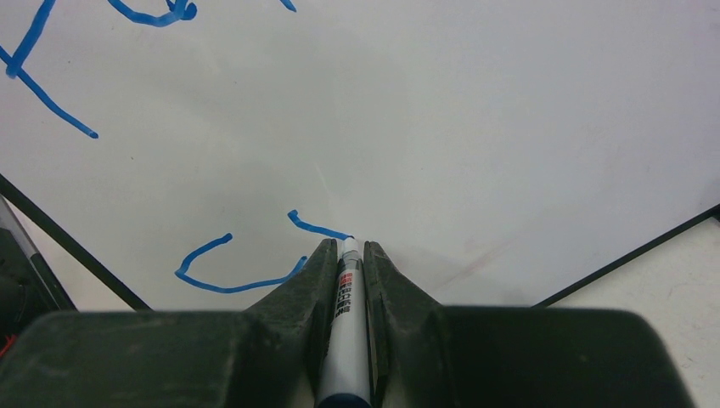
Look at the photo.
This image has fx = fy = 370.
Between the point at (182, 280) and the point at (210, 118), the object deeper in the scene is the point at (182, 280).
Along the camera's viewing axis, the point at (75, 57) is 0.13 metres out.
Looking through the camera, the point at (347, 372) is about 0.07 metres away.
